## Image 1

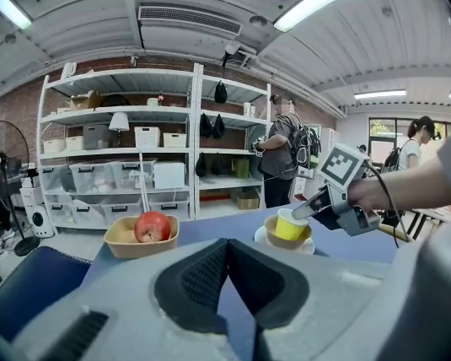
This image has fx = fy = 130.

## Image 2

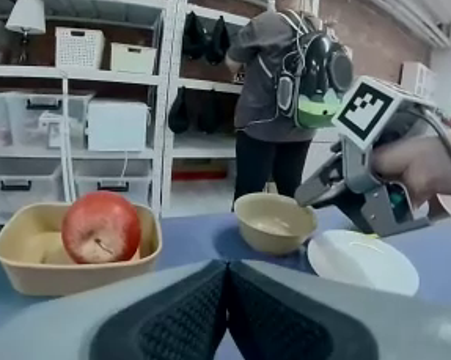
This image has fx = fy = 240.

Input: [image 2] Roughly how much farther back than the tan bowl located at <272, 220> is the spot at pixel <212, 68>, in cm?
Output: Estimated 151 cm.
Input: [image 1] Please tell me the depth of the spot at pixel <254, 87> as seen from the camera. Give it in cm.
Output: Depth: 142 cm.
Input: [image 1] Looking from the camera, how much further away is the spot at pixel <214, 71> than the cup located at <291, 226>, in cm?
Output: The spot at pixel <214, 71> is 152 cm farther back.
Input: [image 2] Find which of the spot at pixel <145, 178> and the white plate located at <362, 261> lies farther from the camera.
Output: The spot at pixel <145, 178> is further.
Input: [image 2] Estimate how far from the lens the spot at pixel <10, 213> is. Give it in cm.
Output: About 109 cm from the camera.
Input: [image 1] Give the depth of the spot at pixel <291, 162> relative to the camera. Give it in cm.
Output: Around 113 cm.
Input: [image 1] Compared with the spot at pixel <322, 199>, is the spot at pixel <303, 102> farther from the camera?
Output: yep
